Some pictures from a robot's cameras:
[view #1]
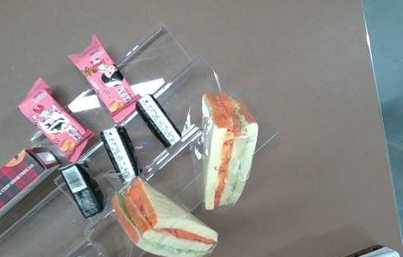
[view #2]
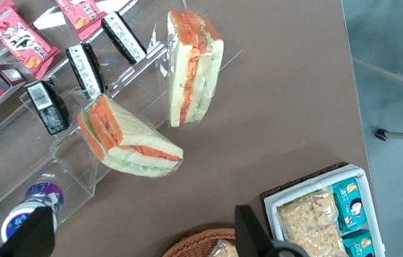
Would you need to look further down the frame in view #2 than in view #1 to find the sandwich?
No.
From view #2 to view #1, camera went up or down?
Up.
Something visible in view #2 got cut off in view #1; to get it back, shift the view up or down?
Down.
